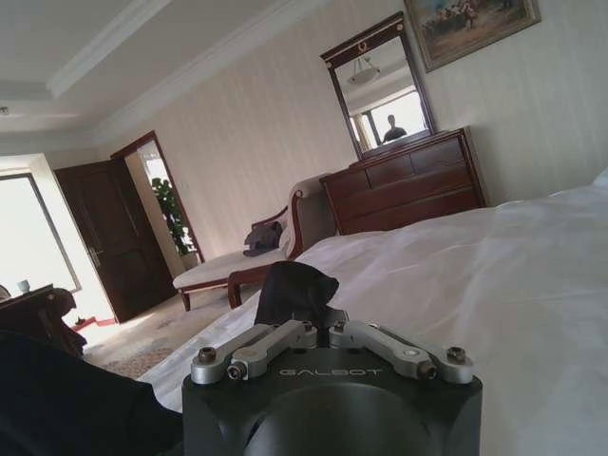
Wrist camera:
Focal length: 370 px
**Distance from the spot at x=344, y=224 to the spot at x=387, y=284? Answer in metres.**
Roughly 2.30 m

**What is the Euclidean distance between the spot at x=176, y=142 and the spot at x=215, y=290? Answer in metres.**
Roughly 1.81 m

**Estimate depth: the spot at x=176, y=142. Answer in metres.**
Roughly 4.31 m

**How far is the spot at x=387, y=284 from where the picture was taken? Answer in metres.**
Roughly 0.80 m

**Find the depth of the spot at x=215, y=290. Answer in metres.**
Roughly 4.46 m

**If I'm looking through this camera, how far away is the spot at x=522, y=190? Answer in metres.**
Roughly 2.83 m

